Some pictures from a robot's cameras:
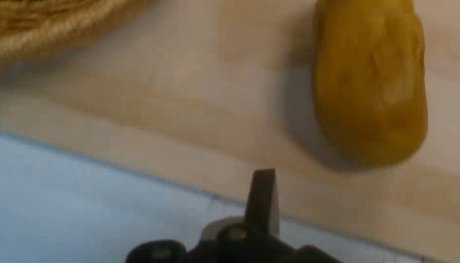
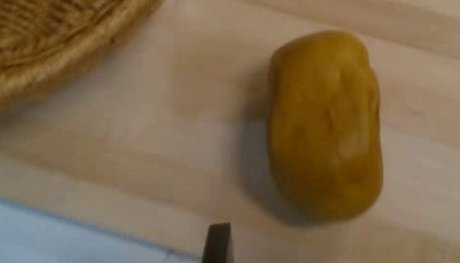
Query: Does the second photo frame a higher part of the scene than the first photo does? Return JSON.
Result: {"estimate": "yes"}
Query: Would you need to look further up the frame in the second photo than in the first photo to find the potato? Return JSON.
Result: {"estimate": "no"}
